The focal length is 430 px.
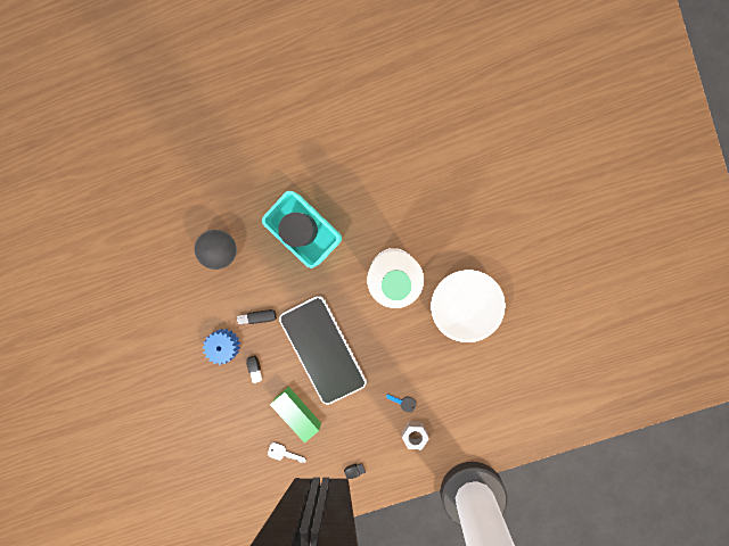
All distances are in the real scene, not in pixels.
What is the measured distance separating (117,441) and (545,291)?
0.65 m

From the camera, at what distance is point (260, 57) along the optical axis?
1.893 feet

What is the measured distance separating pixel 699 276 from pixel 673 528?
1.34 metres

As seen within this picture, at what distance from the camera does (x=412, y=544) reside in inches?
58.74

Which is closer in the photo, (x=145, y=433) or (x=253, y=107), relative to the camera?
(x=253, y=107)

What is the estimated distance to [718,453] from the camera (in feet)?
4.63

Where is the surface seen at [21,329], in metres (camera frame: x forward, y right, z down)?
(0.629, -0.498, 0.082)

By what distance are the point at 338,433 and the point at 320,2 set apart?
586 millimetres

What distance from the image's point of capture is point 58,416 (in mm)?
638

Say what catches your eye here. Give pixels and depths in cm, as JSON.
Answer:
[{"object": "cylinder", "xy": [297, 230], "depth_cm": 55.2}, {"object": "ball", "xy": [215, 249], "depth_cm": 55.1}, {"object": "phone", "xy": [322, 349], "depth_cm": 60.1}, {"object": "tray", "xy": [322, 233], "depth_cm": 59.2}, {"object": "bowl", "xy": [467, 306], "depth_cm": 59.0}, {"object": "plug", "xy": [257, 316], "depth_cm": 59.8}]

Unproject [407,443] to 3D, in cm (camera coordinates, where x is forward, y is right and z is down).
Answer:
(59.8, 5.9, 23.5)

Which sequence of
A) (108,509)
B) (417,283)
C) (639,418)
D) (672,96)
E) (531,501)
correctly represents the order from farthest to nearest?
(531,501) → (108,509) → (639,418) → (672,96) → (417,283)

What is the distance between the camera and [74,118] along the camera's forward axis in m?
0.60

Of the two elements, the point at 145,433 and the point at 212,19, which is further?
the point at 145,433

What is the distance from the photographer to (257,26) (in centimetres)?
57.4

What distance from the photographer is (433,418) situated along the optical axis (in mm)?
611

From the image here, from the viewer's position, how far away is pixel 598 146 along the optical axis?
56.6 cm

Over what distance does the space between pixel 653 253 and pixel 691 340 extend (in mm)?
131
